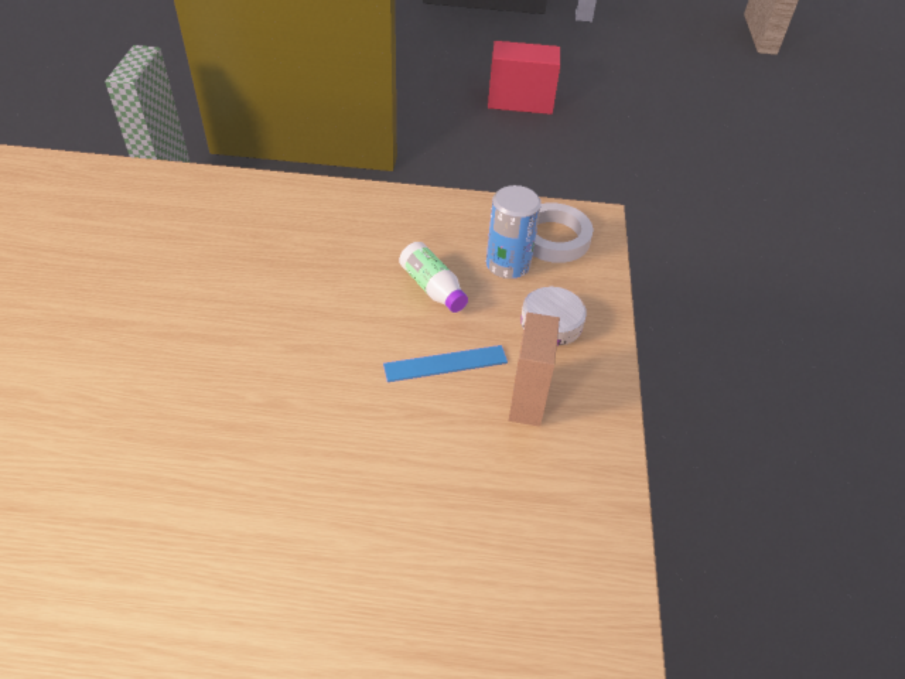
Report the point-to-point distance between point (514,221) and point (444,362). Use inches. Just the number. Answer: 8
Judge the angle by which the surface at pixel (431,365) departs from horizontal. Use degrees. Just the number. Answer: 2
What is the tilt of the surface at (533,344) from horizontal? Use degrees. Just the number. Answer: 0
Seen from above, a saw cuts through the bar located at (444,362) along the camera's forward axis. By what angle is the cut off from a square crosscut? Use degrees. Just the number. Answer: 13
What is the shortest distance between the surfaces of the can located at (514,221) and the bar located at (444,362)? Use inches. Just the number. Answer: 5
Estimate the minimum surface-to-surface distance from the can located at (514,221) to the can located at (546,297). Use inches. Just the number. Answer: 2
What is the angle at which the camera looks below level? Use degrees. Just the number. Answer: 48
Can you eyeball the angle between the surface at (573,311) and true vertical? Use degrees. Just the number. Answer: 90
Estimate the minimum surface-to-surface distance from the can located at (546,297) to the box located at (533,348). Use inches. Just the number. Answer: 2
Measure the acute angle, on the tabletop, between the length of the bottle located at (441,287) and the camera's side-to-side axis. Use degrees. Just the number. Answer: 55
